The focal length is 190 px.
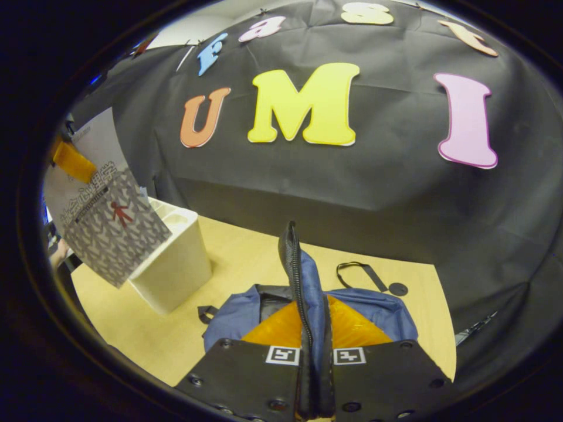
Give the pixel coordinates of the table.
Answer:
(136,329)

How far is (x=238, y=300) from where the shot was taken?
34.2cm

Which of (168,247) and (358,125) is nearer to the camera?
(168,247)

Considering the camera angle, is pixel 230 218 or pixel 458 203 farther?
pixel 230 218

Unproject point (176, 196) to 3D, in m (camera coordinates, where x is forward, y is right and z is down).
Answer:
(0.884, -0.567, -0.088)

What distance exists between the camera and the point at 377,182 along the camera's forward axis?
1.357 ft

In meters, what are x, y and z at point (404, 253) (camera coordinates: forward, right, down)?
(0.458, 0.364, 0.147)

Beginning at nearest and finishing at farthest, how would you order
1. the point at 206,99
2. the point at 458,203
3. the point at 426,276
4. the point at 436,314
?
the point at 436,314 < the point at 458,203 < the point at 426,276 < the point at 206,99

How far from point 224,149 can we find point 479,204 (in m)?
0.832

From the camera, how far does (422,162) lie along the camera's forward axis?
13.12 inches

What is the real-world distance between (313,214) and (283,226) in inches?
4.84

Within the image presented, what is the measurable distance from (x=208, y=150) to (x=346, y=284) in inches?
28.21

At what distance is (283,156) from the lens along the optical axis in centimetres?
53.5

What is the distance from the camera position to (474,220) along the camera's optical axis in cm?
29.0

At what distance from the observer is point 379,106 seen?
351 millimetres

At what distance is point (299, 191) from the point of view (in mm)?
534

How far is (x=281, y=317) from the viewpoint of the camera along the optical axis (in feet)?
0.342

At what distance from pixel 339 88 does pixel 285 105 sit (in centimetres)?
17.0
